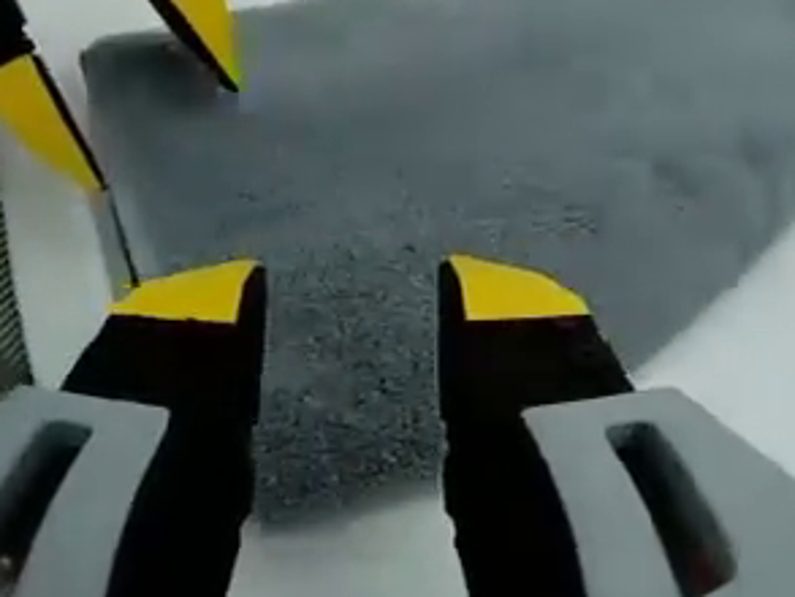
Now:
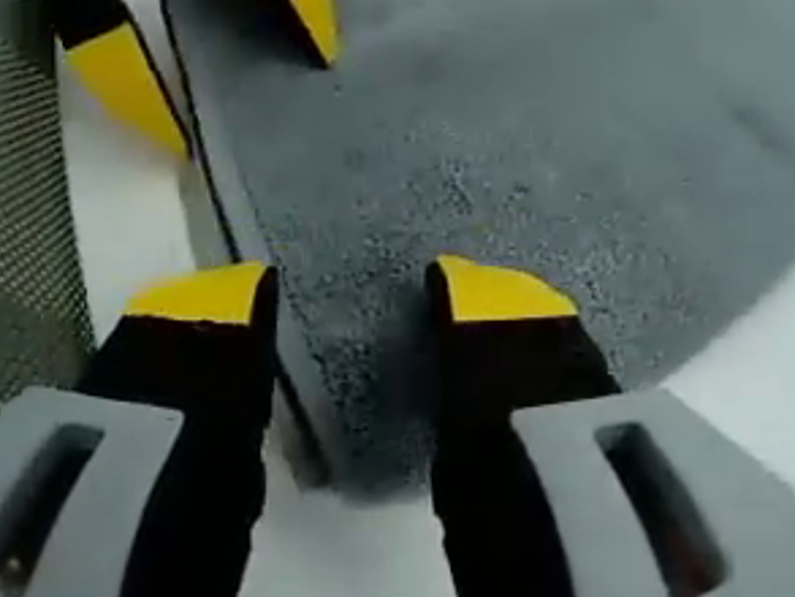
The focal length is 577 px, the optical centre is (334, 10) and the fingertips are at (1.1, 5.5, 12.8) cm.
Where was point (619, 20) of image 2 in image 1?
[543, 60]
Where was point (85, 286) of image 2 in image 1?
[24, 333]
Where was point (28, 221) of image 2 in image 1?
out of view
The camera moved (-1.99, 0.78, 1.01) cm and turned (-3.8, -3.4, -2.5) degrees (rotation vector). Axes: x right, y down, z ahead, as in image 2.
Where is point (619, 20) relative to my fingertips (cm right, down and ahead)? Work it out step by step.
Match in image 1: (543, 60)
Lens distortion: too large to triangulate
Depth by eye ≈ 21.4 cm
Right of the camera ≈ 11.6 cm
Down from the camera ≈ 0.4 cm
Offset = (right, down, depth) - fingertips = (11.6, 0.4, 21.4) - (1.1, 5.5, 12.8) = (10.5, -5.1, 8.6) cm
Between the fingers? no
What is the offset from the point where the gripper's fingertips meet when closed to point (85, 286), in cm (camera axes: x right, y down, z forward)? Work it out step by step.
Match in image 1: (24, 333)
Lens distortion: too large to triangulate
Depth by eye ≈ 14.2 cm
Right of the camera ≈ -7.2 cm
Down from the camera ≈ 8.0 cm
Offset = (right, down, depth) - fingertips = (-7.2, 8.0, 14.2) - (1.1, 5.5, 12.8) = (-8.3, 2.5, 1.4) cm
Between the fingers? no
